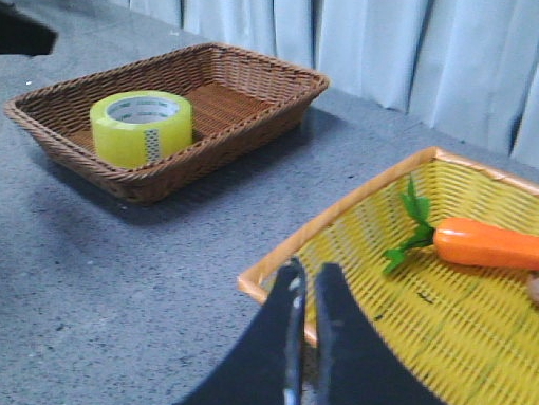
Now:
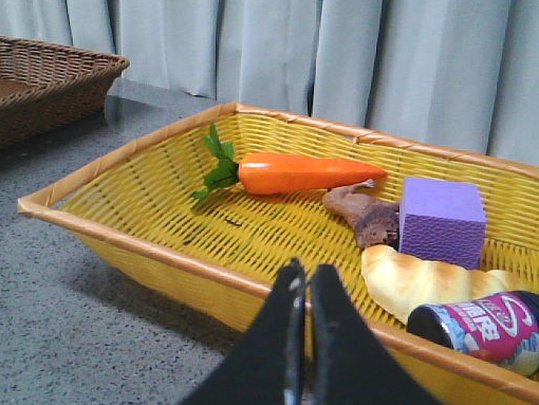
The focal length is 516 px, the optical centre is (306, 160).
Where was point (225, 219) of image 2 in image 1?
[416, 291]
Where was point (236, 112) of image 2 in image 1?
[435, 159]
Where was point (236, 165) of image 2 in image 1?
[432, 230]
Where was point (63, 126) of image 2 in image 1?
[266, 143]
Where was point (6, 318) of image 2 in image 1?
hidden
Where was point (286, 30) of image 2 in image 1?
[499, 56]
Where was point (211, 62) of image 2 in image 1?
[408, 76]
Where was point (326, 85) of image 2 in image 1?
[536, 119]
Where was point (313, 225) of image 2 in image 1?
[512, 314]
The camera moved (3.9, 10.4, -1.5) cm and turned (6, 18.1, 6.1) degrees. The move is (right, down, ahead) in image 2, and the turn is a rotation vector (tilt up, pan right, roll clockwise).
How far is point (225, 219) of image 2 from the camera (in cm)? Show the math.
In image 1: (416, 291)
Lens distortion: small
With the camera's turn undone = (416, 291) rotated by (-6, -18.1, -6.1) degrees = (269, 343)
Parallax in y = 343 − 219 = 124 px
Pixels from centre = 343 − 160 = 183 px
Depth = (focal length × move down − pixels from centre × move ahead) ÷ parallax = (516 × 10.4 − 183 × (-1.5)) ÷ 124 = (5366.4 − (-274.5)) ÷ 124 = 5640.9 ÷ 124 = 45.5 cm
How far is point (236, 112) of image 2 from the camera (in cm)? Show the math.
In image 1: (435, 159)
Lens distortion: small
With the camera's turn undone = (435, 159) rotated by (-6, -18.1, -6.1) degrees = (272, 208)
Parallax in y = 208 − 112 = 96 px
Pixels from centre = 208 − 160 = 48 px
Depth = (focal length × move down − pixels from centre × move ahead) ÷ parallax = (516 × 10.4 − 48 × (-1.5)) ÷ 96 = (5366.4 − (-72)) ÷ 96 = 5438.4 ÷ 96 = 56.6 cm
